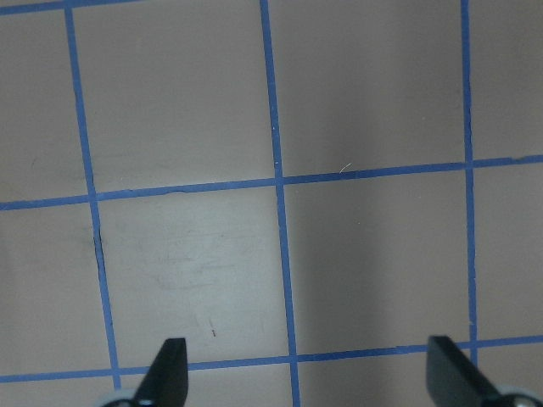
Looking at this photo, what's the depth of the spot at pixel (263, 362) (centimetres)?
52.6 cm

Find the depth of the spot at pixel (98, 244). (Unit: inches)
20.2 in

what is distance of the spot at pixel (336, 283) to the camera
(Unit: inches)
20.2 in

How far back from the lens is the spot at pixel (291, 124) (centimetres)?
49.3 cm

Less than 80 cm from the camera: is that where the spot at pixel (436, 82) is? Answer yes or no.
yes

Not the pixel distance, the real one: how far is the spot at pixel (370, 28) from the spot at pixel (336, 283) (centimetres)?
32.3 cm

